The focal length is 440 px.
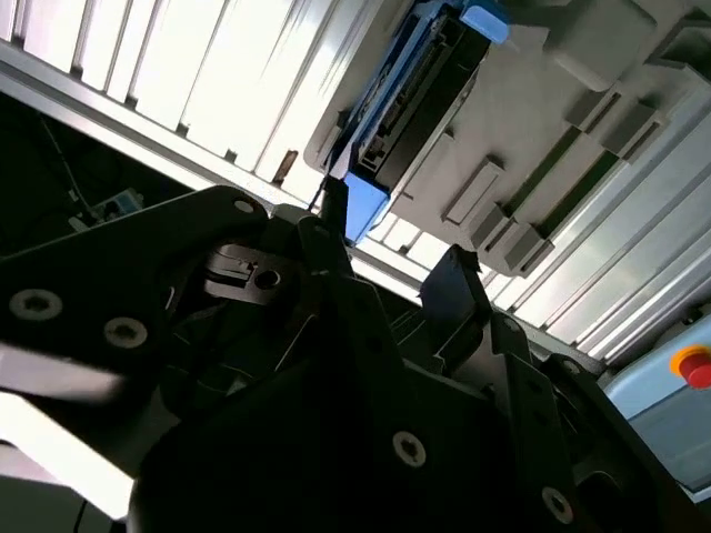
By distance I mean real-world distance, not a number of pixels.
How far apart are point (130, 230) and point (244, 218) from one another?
0.026m

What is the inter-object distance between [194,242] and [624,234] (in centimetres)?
37.7

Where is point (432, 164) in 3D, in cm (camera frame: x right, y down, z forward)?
(5.8, -7.3, 32.4)

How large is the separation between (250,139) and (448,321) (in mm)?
254

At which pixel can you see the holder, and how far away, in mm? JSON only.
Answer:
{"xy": [533, 122], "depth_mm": 312}

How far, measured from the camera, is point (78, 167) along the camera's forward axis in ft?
3.938

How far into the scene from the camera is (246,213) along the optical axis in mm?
105

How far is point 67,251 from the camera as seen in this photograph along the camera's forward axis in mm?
72

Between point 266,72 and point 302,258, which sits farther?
point 266,72

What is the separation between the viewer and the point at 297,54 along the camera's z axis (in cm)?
30.1

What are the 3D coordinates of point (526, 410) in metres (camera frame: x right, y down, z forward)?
(0.033, 0.028, 0.084)

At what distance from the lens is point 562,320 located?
40.9 centimetres

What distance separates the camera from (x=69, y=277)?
0.068m

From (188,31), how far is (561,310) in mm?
380

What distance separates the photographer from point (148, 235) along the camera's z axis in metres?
0.084

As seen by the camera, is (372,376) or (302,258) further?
(302,258)

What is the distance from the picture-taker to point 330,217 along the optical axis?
12.9 centimetres

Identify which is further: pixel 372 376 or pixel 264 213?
pixel 264 213

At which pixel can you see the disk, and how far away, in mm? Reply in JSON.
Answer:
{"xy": [416, 89], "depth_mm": 165}

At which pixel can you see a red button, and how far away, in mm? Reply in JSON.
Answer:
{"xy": [693, 364], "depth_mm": 367}
